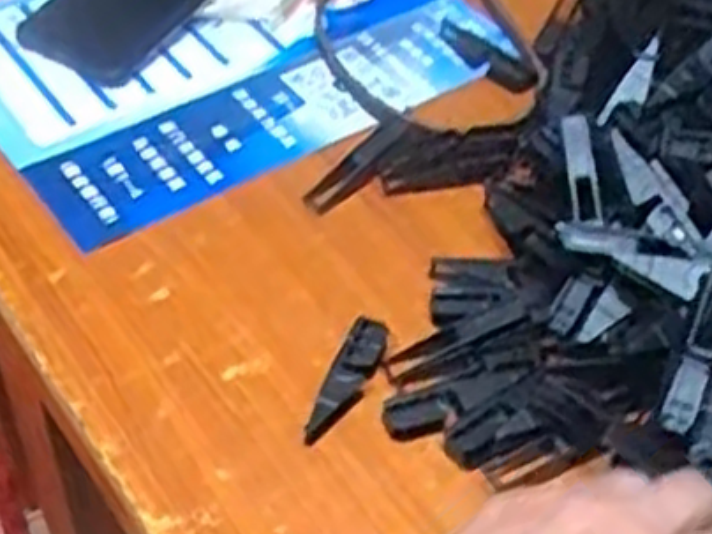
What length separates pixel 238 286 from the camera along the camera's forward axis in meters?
0.53

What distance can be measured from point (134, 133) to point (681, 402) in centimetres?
31.0

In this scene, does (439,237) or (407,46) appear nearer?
(439,237)

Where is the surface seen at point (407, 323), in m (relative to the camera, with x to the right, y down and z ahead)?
(0.023, 0.025, 0.523)

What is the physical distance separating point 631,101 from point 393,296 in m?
0.15

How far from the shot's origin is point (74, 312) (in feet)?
1.70

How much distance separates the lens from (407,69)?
0.65m

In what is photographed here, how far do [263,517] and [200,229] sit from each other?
16.0cm

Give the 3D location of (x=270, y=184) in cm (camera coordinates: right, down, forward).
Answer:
(-4.3, -4.2, 58.2)

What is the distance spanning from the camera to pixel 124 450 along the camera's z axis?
46.7 centimetres

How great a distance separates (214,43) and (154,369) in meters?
0.23

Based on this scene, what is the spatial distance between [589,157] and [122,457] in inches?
9.83

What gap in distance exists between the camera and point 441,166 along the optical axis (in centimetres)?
59.0

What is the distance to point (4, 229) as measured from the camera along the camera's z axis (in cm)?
54.3

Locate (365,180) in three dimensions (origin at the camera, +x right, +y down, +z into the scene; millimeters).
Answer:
(5, -43, 582)

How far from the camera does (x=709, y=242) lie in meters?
0.49

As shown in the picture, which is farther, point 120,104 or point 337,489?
point 120,104

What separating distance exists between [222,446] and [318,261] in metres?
0.12

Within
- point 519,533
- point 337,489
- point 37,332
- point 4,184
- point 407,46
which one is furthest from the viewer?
point 407,46

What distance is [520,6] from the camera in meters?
0.75

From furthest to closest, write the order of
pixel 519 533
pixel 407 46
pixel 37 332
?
pixel 407 46
pixel 37 332
pixel 519 533

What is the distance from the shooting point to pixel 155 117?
23.99 inches
